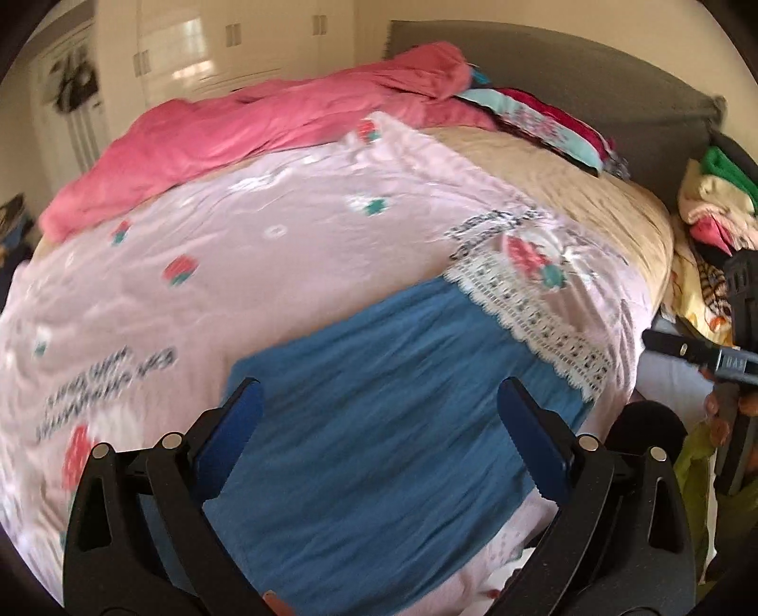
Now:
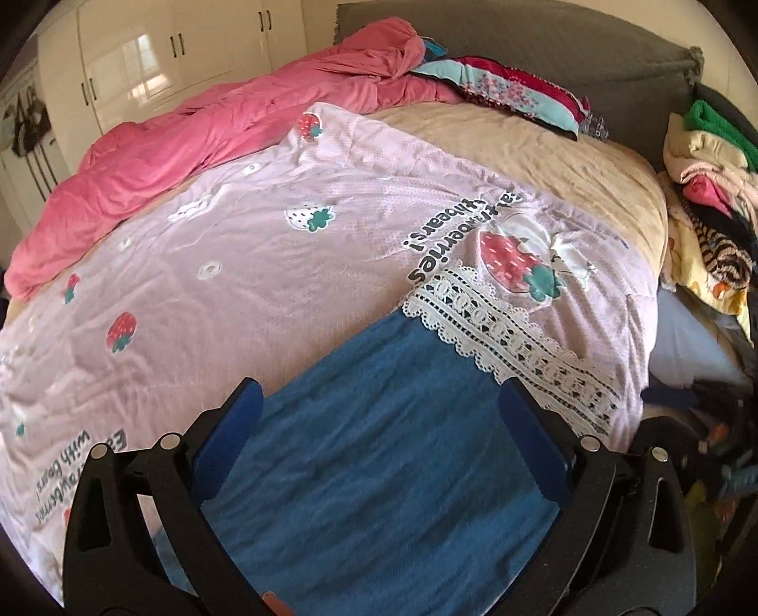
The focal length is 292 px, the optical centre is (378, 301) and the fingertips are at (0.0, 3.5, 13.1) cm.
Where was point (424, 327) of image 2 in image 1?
[460, 290]
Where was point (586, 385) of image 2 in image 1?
[583, 348]
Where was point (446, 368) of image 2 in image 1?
[478, 318]
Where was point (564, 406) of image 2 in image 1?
[565, 362]
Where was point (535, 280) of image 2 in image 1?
[547, 273]
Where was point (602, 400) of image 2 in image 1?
[595, 362]
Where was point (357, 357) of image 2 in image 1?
[410, 302]
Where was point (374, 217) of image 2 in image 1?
[421, 212]
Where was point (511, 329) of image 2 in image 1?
[527, 299]
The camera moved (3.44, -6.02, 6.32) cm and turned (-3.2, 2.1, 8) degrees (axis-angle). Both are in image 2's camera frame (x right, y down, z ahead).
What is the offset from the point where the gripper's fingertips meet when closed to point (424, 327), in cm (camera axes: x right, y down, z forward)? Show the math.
In image 1: (460, 290)
Lens distortion: small
Corrected for the turn = (460, 290) rotated by (3.2, -2.1, -8) degrees = (446, 263)
Disparity in y = 263 − 327 = -64 px
Pixels from centre = 263 − 301 = -38 px
Depth = (focal length × move down − pixels from centre × move ahead) / disparity = (292 × (-6.02) − (-38) × 6.32) / (-64) = (-1757.84 − (-240.16)) / (-64) = -1517.68 / (-64) = 23.7 cm
Right of the camera = (x − centre x) × depth / focal length = (424 − 378) × 23.7 / 292 = 3.7 cm
Down from the camera = (y − centre y) × depth / focal length = (327 − 301) × 23.7 / 292 = 2.1 cm
Offset = (right, down, depth) − fingertips = (3.7, 2.1, 23.7) − (0.0, 3.5, 13.1) = (3.7, -1.4, 10.6) cm
Between the fingers? no
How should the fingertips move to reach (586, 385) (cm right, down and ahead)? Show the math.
In image 1: (583, 348)
Lens distortion: too large to triangulate
Estimated depth ≈ 18.1 cm
Right of the camera ≈ 16.4 cm
Down from the camera ≈ 6.6 cm
Offset = (right, down, depth) − fingertips = (16.4, 6.6, 18.1) − (0.0, 3.5, 13.1) = (16.4, 3.1, 5.0) cm
Between the fingers? no
